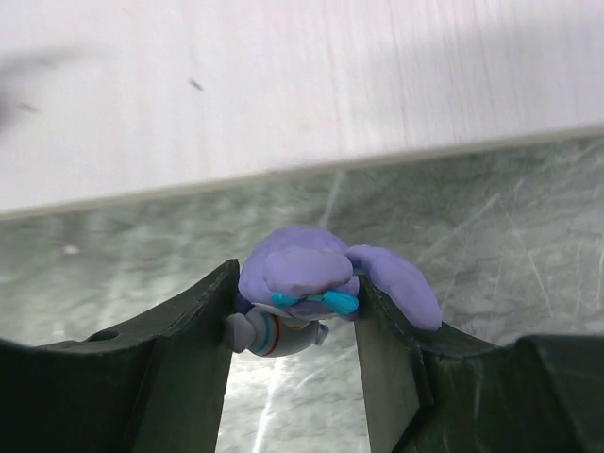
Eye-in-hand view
> Please identify which of the spot at pixel (331, 99) and the spot at pixel (141, 288) is nearest the camera.
the spot at pixel (331, 99)
> Where along the depth axis is the spot at pixel (354, 41), counting from the camera (meters)? A rough figure will do.
0.14 m
> Please compute the straight-line distance between the spot at pixel (331, 99) and the spot at pixel (500, 124). Measure in meters. A rough figure will do.
0.06 m
> Measure how far the spot at pixel (354, 41) and the spot at pixel (558, 197) are from each other. Measure in meters. A rough figure will do.
0.14 m
> For this image, is the spot at pixel (183, 199) less than 0.35 m away from the camera? True or false?
true
> Is it more than 0.1 m from the camera to the spot at pixel (58, 112)? True or false?
true
